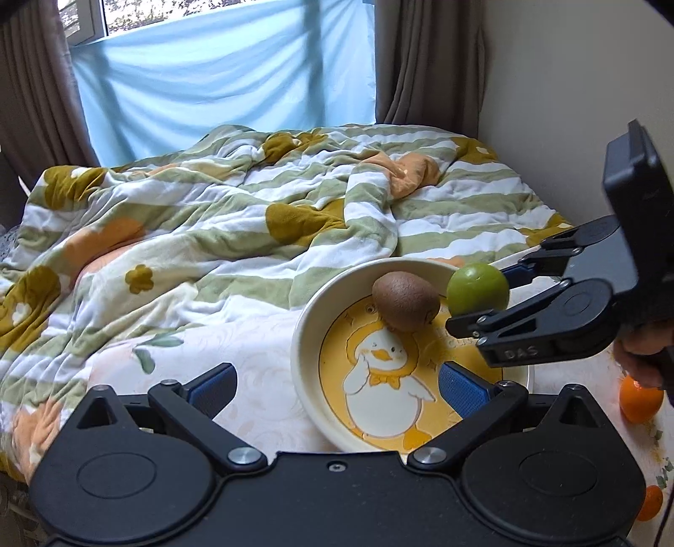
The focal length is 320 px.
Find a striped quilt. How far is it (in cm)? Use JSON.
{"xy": [210, 219], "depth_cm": 66.1}
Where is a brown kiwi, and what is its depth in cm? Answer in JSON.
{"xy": [405, 301], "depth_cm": 25.1}
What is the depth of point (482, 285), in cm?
22.0
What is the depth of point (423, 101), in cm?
111.1
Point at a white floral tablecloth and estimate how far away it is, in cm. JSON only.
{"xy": [252, 358], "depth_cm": 26.8}
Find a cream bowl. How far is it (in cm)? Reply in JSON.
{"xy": [309, 336], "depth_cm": 25.1}
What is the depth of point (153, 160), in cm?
96.4
